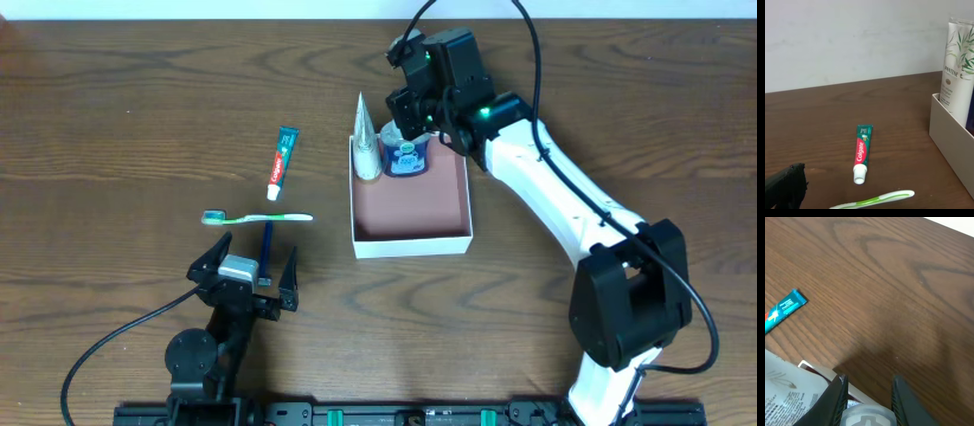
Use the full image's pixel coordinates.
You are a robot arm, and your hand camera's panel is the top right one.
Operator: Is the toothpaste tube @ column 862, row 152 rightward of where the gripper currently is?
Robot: nope
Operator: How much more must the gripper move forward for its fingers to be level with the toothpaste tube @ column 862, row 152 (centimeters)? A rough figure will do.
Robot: 18
